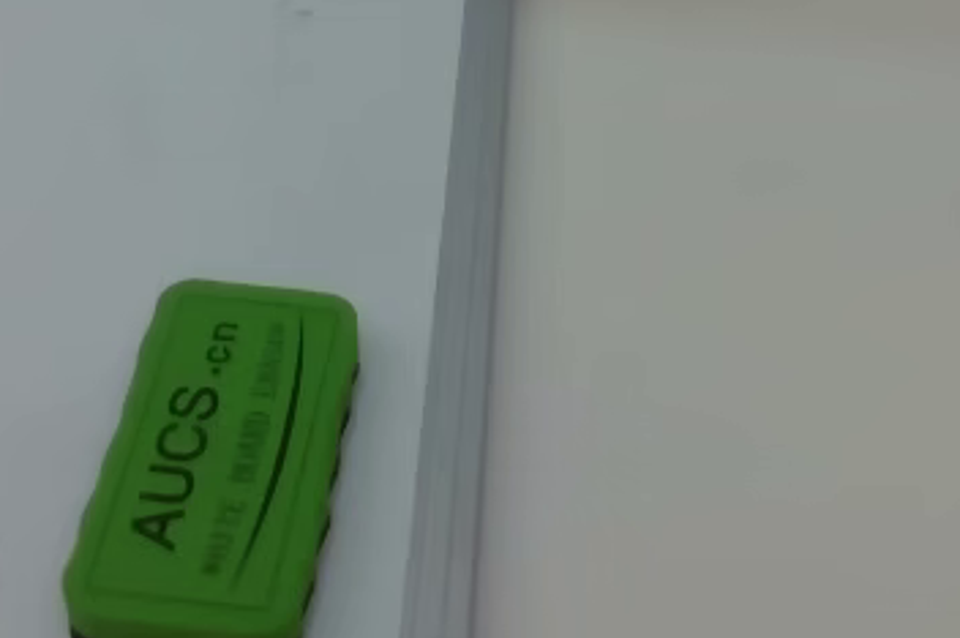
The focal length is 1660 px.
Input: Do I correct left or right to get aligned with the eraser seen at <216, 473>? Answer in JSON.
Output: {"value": "left"}
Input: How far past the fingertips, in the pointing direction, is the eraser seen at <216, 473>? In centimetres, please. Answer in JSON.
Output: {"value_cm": 26.3}
